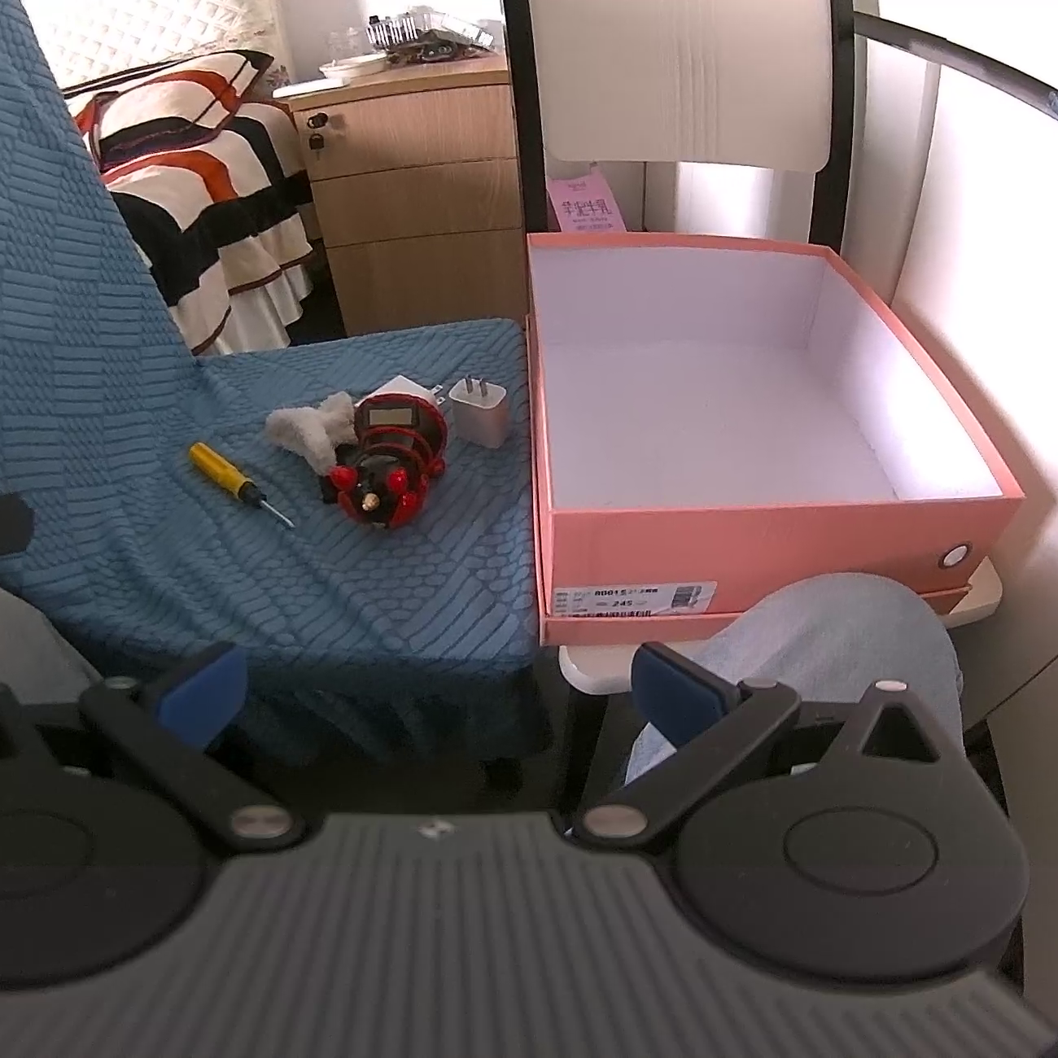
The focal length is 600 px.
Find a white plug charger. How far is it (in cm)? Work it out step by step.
Pixel: (483, 416)
Edges: (479, 379), (479, 445)
Size in the image = 445 − 379 = 66 px
Actual size ≈ 5.2 cm
Distance from the camera = focal length × actual size ÷ size in the image = 600 × 5.2 ÷ 66 = 47.3 cm
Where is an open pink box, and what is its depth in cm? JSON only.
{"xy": [748, 534], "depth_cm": 26.3}
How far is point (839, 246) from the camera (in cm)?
49.3
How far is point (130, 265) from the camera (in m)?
0.54
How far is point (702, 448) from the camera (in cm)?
46.0
